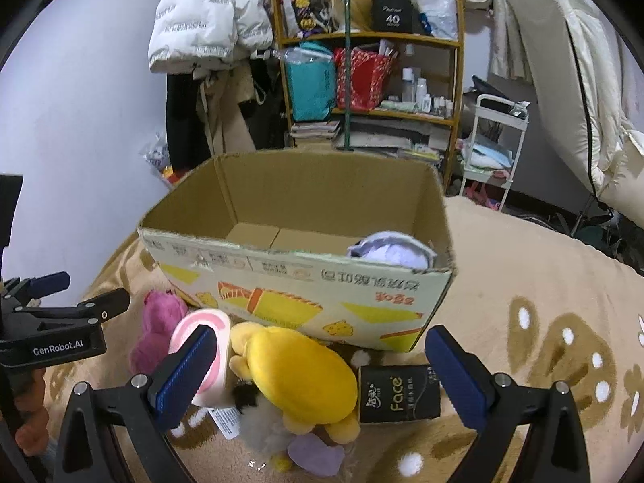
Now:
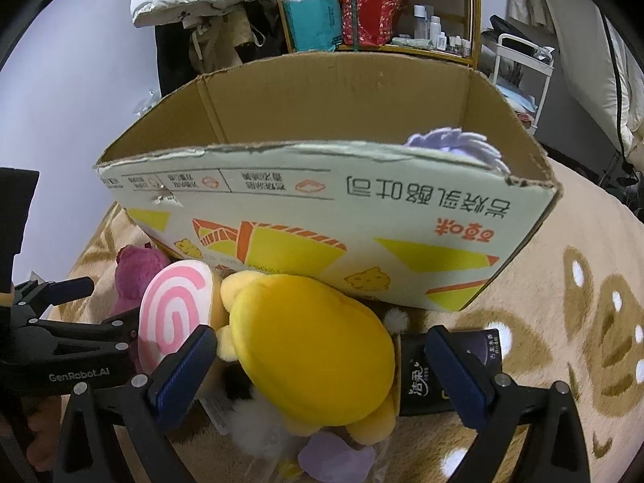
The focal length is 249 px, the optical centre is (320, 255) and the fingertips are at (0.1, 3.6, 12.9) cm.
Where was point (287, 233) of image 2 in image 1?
[286, 297]
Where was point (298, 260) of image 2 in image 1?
[291, 314]
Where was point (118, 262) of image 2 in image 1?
[145, 303]
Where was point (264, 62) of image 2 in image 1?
[269, 154]
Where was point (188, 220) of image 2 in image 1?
[214, 281]
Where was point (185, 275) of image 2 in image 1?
[209, 320]
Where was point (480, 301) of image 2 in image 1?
[422, 344]
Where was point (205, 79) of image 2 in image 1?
[220, 159]
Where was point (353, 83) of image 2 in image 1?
[336, 175]
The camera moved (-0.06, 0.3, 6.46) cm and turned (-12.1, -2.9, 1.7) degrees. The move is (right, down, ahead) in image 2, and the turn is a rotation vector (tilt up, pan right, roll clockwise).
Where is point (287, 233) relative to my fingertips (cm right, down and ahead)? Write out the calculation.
Match in image 1: (286, 297)
Lens distortion: too large to triangulate
Estimated depth ≈ 11.2 cm
Right of the camera = (x − centre x) × depth / focal length = (287 − 320) × 11.2 / 249 = -1.5 cm
Down from the camera = (y − centre y) × depth / focal length = (233 − 255) × 11.2 / 249 = -1.0 cm
From the fingertips = (right, down, depth) − fingertips = (-1.5, -1.0, 11.2) − (0.1, 3.6, 12.9) = (-1.6, -4.6, -1.7) cm
If I closed now, would that point be between the fingertips? no
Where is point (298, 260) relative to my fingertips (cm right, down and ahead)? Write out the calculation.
Match in image 1: (291, 314)
Lens distortion: small
With the camera's turn undone = (291, 314) rotated by (12.1, 2.9, -1.7) degrees = (305, 261)
Disparity in x = 305 − 298 = 7 px, too small to triangulate
Estimated depth ≈ 13.1 cm
Right of the camera = (x − centre x) × depth / focal length = (298 − 320) × 13.1 / 249 = -1.2 cm
Down from the camera = (y − centre y) × depth / focal length = (260 − 255) × 13.1 / 249 = 0.3 cm
From the fingertips = (right, down, depth) − fingertips = (-1.2, 0.3, 13.1) − (0.1, 3.6, 12.9) = (-1.3, -3.3, 0.2) cm
If I closed now, would that point be between the fingertips? no
